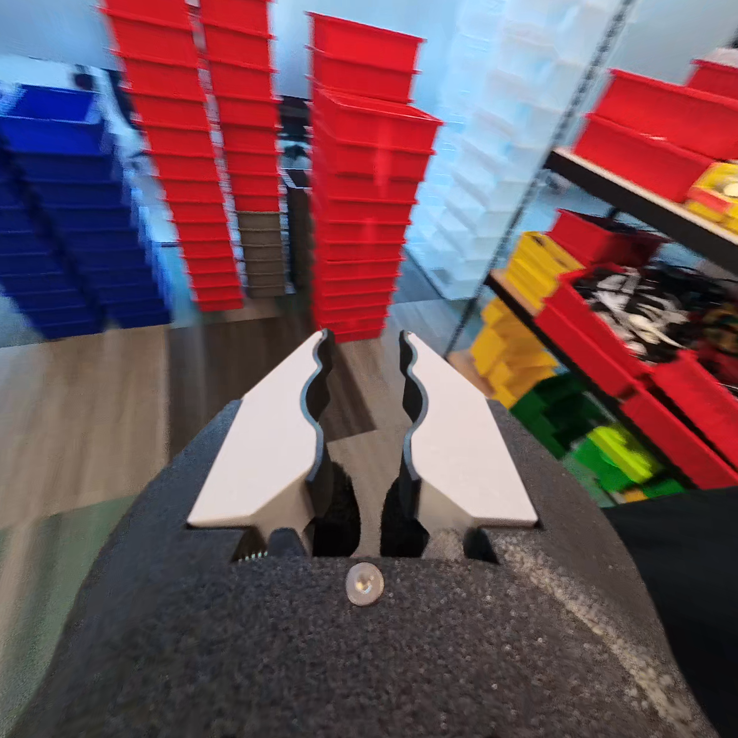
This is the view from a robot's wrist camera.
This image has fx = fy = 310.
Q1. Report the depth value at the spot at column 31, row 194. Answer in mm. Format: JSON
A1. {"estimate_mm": 1211}

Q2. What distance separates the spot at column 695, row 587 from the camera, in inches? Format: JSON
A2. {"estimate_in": 8.2}

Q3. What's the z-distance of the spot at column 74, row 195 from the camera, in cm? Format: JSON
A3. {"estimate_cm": 120.8}

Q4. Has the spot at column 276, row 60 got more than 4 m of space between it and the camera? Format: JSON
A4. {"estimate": false}

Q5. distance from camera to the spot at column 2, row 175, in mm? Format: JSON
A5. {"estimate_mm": 1085}

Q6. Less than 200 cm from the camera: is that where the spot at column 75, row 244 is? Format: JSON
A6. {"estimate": true}

